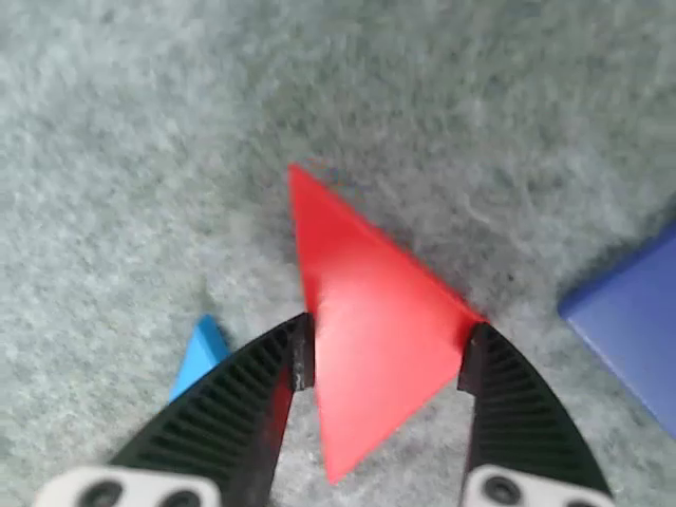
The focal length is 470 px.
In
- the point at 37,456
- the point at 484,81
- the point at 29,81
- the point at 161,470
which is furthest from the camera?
the point at 37,456

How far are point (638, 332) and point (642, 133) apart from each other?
0.046 metres

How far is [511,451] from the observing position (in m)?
0.082

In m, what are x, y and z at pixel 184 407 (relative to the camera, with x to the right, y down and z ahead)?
(-0.031, 0.029, 0.090)

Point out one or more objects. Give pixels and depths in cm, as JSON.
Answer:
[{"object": "red triangle", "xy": [359, 264], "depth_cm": 12.0}, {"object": "small blue triangle", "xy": [202, 359], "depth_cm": 13.4}]

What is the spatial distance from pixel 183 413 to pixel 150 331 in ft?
0.216

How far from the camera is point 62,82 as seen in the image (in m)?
0.128

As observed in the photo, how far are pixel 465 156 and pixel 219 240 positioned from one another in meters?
0.070

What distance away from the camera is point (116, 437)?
6.46 inches

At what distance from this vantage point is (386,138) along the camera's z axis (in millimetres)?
117

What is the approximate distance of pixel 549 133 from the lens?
110 millimetres

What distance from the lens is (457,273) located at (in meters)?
0.124

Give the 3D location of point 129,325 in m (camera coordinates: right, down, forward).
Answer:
(-0.068, 0.022, 0.148)

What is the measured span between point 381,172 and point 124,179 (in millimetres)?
72

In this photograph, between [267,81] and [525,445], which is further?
[267,81]

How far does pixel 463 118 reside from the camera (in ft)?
0.369

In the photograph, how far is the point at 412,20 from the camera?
10.8 centimetres

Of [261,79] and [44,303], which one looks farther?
[44,303]
